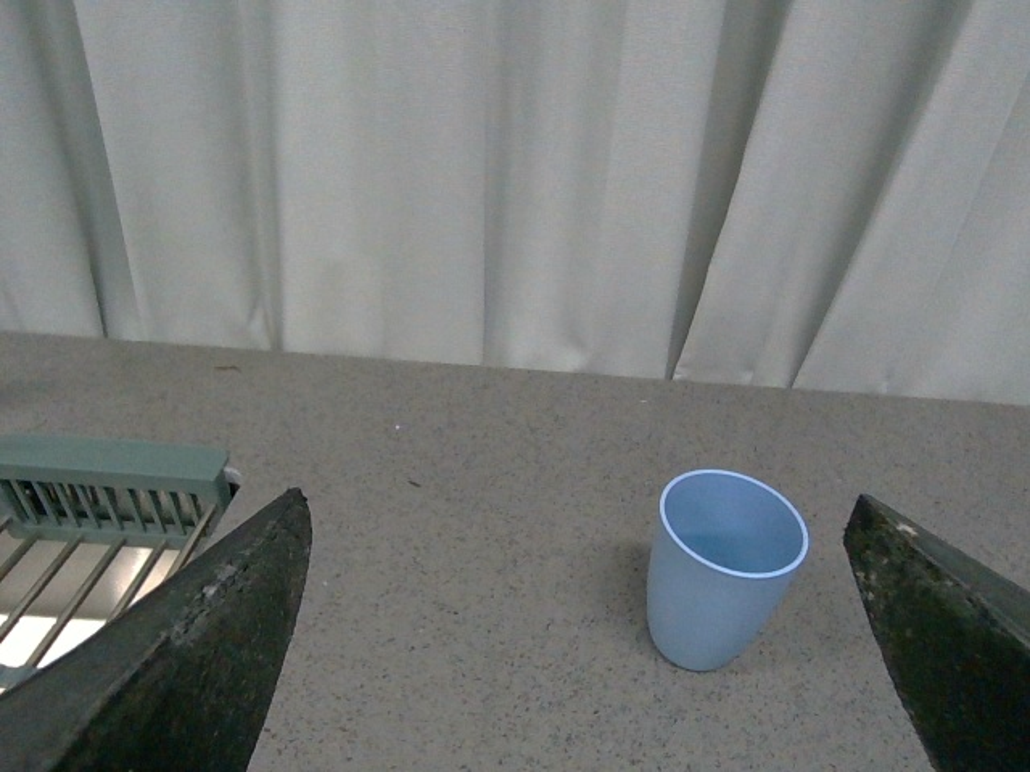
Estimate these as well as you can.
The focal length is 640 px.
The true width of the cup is 72 mm.
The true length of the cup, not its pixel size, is 116 mm.
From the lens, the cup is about 393 mm away.
